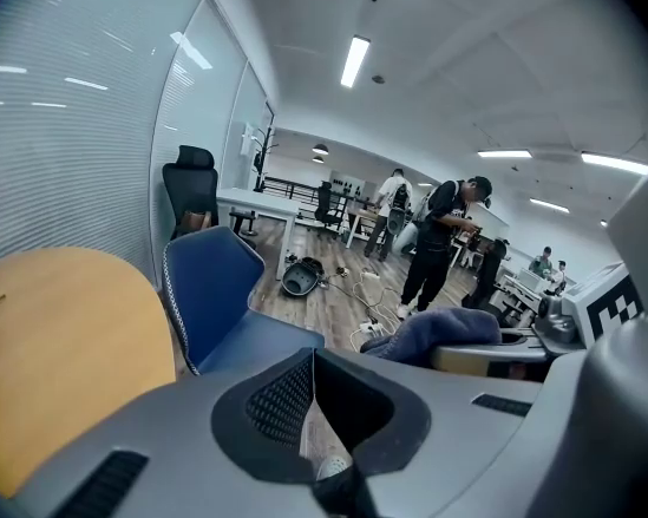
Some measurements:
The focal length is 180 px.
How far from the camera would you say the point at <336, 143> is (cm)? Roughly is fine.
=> Roughly 379 centimetres from the viewpoint.
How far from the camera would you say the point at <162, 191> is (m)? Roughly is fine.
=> The depth is 0.93 metres.
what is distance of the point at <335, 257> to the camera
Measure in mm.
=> It's 2889 millimetres away.
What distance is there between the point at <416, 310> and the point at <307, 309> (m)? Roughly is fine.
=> Best guess: 1.25 metres.
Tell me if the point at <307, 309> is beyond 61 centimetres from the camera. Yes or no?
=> Yes.
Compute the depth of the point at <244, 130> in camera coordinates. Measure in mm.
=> That's 1981 millimetres.
